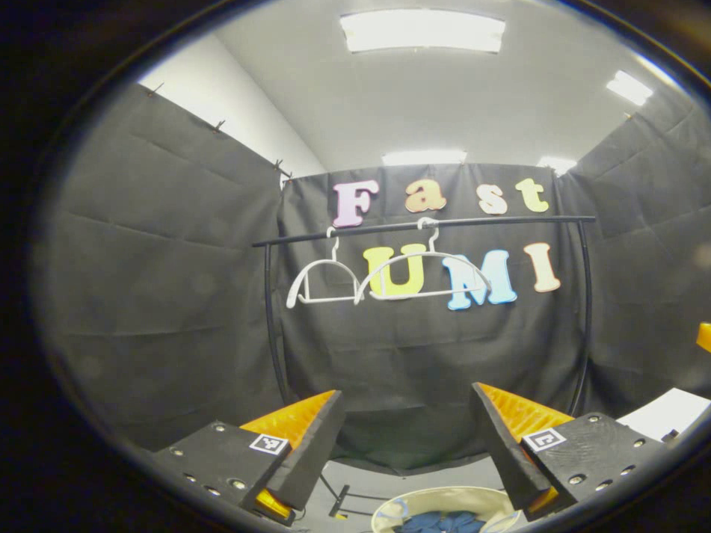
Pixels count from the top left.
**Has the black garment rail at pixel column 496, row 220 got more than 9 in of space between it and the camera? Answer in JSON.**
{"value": true}

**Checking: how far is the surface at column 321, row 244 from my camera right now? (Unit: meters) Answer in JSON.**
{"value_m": 1.344}

